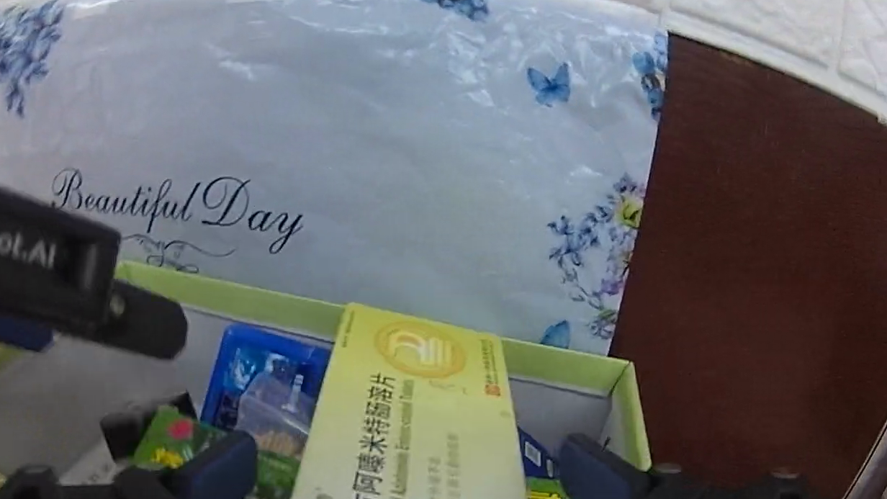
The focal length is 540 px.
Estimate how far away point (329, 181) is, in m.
0.24
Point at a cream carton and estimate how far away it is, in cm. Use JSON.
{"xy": [410, 482], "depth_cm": 14.4}
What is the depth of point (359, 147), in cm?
23.0
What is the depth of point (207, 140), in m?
0.24
